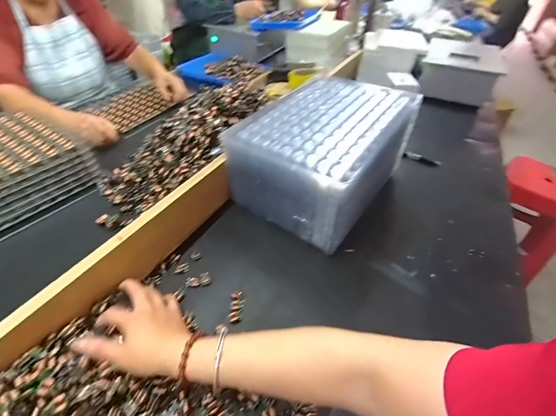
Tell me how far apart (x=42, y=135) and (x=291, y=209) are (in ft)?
1.763

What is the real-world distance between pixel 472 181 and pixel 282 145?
53.5cm

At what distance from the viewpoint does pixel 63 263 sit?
0.770 metres

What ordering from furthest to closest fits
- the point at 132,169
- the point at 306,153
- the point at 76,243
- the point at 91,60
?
1. the point at 91,60
2. the point at 76,243
3. the point at 132,169
4. the point at 306,153

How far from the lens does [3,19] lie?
0.727m

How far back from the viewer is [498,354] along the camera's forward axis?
0.208 m

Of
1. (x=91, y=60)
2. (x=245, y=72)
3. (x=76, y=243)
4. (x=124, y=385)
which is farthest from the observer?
(x=245, y=72)

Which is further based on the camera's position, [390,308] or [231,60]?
[231,60]

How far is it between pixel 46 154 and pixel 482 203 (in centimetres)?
96.6

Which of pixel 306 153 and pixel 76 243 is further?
pixel 76 243

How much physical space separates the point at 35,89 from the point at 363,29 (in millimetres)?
1447

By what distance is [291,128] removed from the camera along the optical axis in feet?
1.697

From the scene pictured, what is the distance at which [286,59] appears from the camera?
1264 millimetres

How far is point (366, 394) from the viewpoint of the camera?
0.250m

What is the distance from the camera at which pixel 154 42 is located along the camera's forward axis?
2.134 metres

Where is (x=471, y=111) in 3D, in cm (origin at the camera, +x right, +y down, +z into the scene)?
(67.5, -33.8, 98.5)

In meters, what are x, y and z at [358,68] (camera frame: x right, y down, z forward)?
(0.343, -0.596, 1.201)

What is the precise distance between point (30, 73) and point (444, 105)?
1.318 m

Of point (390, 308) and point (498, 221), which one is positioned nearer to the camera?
point (390, 308)

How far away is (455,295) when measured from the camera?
472mm

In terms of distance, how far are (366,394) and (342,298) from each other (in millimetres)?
198

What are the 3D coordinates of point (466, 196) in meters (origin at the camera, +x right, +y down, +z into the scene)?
(0.476, -0.028, 0.712)

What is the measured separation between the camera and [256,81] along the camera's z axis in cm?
109.7
